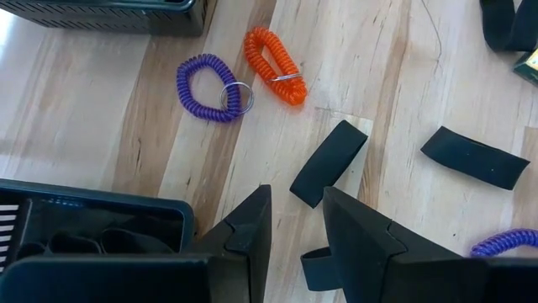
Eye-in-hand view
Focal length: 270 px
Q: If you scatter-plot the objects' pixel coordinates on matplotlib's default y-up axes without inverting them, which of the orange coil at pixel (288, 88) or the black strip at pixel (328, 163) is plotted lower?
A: The orange coil
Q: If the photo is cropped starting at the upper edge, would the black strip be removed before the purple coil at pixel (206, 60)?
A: No
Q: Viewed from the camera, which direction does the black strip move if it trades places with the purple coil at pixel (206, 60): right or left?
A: Left
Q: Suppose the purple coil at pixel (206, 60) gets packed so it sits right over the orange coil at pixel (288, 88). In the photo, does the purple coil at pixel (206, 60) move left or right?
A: Right
